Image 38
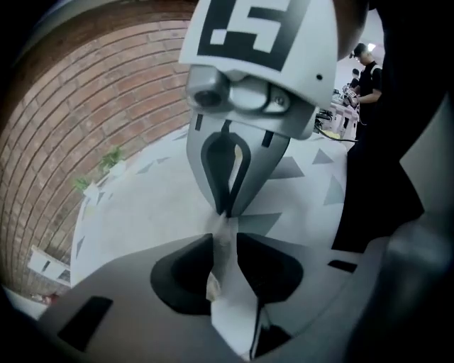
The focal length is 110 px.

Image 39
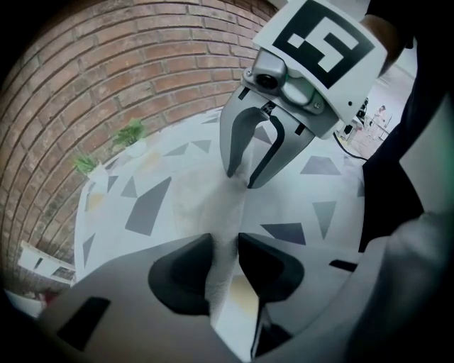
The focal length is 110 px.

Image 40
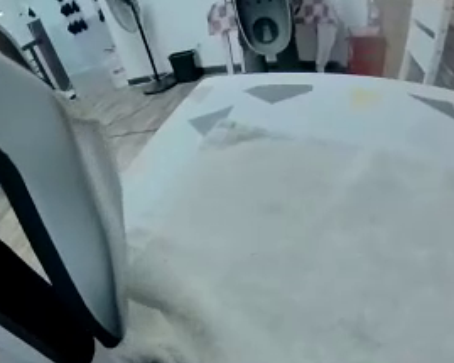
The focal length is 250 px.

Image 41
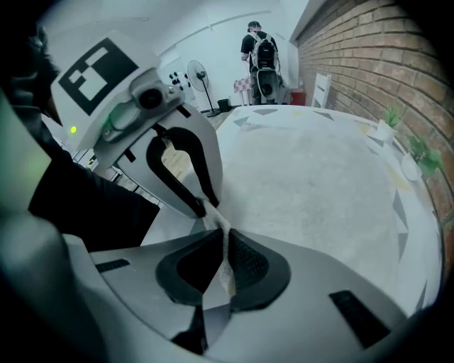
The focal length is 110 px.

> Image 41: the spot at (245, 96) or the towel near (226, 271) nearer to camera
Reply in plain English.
Looks like the towel near (226, 271).
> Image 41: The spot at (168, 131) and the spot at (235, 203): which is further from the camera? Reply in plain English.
That's the spot at (235, 203).
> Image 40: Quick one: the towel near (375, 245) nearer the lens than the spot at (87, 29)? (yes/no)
yes
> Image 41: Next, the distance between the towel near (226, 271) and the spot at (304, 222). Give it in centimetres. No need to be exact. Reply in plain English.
Roughly 11 centimeters.
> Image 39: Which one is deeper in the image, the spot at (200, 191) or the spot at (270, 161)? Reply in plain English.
The spot at (200, 191) is the more distant one.
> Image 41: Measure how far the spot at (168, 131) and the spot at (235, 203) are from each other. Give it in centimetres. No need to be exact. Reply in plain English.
The distance is about 11 centimeters.
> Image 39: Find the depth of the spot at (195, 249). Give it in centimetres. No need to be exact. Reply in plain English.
I'd estimate 7 centimeters.
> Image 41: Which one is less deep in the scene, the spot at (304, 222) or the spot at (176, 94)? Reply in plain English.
The nearer one is the spot at (176, 94).
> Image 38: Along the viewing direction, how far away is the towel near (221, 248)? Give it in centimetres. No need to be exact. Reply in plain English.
Roughly 11 centimeters from the viewpoint.
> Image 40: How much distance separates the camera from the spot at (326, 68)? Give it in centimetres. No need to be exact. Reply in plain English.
Around 211 centimeters.
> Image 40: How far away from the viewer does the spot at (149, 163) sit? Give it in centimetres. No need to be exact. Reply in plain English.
Its depth is about 24 centimeters.
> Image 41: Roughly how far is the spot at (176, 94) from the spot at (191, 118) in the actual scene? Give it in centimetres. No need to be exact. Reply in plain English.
roughly 3 centimeters
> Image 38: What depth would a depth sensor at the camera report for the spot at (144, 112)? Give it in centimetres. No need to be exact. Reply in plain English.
Close to 33 centimeters.
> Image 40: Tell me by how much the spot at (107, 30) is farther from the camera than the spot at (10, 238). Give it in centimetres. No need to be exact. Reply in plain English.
It's 148 centimeters deeper.
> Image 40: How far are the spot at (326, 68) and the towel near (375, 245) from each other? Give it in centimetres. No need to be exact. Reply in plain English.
231 centimeters or so.
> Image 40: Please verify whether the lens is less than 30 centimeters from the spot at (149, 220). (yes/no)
yes
